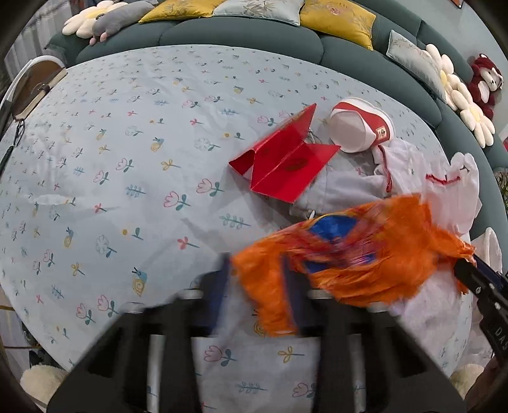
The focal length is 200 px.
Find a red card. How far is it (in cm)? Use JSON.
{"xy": [281, 165], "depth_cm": 18.2}
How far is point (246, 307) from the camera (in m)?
0.13
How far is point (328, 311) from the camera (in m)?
0.07
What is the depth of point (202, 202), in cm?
15.8
